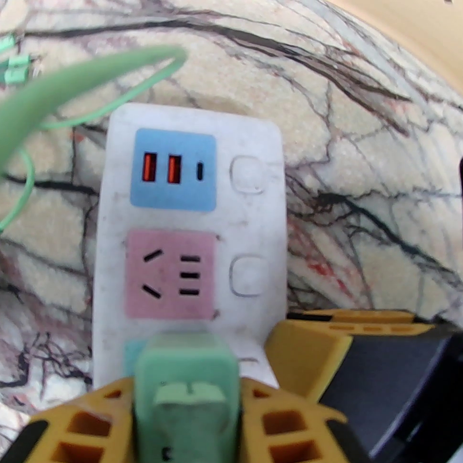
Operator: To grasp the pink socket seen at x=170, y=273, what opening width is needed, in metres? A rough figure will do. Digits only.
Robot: 0.03
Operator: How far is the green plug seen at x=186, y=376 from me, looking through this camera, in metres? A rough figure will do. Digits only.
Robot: 0.07
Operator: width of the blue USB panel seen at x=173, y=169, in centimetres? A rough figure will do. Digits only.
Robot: 3
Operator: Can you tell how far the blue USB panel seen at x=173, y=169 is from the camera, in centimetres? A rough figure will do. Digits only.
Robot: 13
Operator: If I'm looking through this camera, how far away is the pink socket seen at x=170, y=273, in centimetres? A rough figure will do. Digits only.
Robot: 12
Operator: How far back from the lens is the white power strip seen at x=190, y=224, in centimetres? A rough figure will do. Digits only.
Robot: 12
